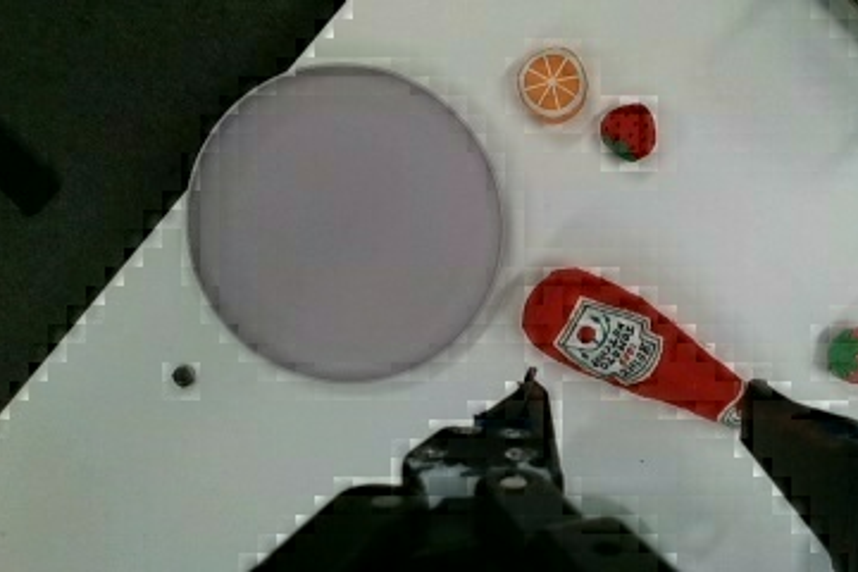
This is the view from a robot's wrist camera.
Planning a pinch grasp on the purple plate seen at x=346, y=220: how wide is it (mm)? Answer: Around 233 millimeters across.
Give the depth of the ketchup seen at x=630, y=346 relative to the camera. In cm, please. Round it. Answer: Roughly 54 centimeters from the viewpoint.
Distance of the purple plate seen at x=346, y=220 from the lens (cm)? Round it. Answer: Roughly 56 centimeters.
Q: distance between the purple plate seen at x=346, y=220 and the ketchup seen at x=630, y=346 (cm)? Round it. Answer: Close to 24 centimeters.
